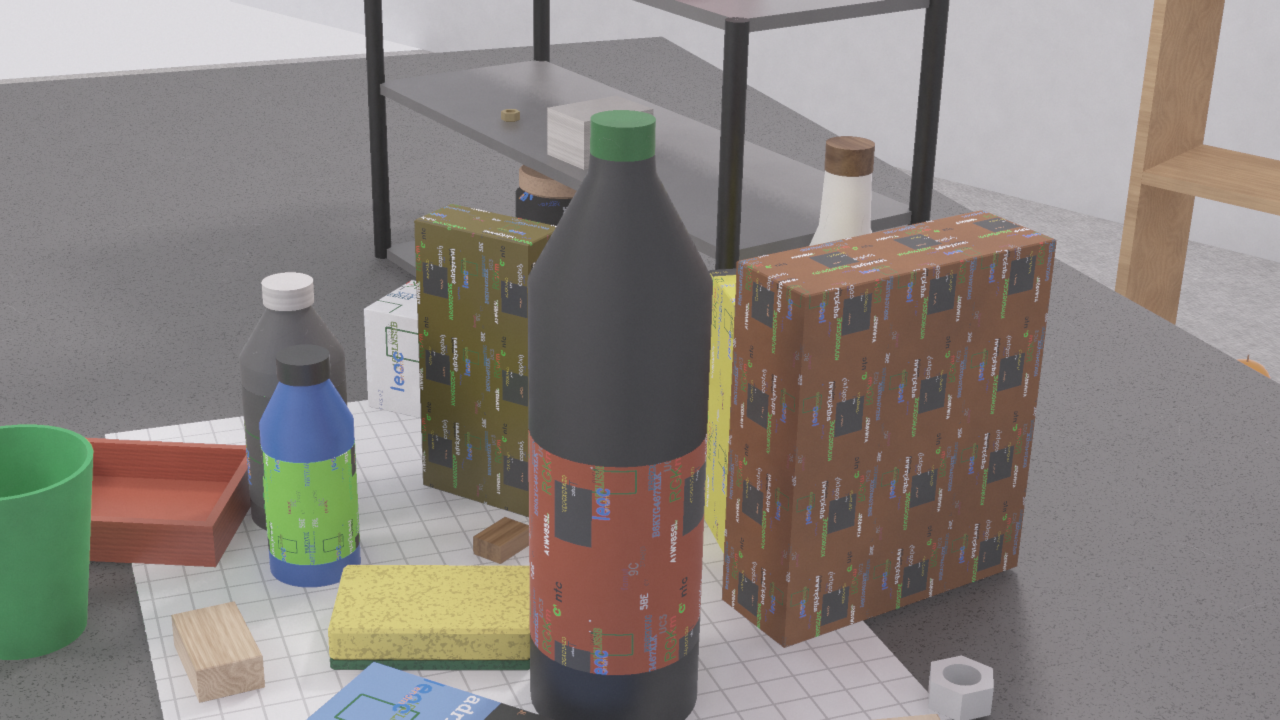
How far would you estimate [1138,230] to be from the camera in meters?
2.310

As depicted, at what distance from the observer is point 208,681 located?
899mm

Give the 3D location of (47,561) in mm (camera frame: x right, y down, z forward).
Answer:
(-313, 106, 919)

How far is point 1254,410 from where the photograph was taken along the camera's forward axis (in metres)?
1.270

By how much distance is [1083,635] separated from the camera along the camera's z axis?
985 mm

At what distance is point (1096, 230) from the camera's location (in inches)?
158.44

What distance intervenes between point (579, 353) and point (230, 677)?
0.890ft

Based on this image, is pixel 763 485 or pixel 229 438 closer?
pixel 763 485

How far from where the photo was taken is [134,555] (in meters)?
1.030

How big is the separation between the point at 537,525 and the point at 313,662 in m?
0.172

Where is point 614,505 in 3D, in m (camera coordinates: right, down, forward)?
(-0.012, 0.069, 0.825)

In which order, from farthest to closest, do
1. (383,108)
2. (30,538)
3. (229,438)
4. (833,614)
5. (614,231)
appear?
(383,108) > (229,438) > (833,614) > (30,538) > (614,231)

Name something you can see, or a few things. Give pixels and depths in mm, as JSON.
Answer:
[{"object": "nut", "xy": [960, 688], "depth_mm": 898}, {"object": "block", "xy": [501, 540], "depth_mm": 1041}]

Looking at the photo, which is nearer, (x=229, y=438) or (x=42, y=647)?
(x=42, y=647)

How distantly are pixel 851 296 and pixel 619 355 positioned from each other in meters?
0.158

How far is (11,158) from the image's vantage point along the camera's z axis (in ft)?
5.832

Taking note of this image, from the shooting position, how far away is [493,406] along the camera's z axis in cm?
107.6

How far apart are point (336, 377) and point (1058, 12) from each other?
330.0 cm
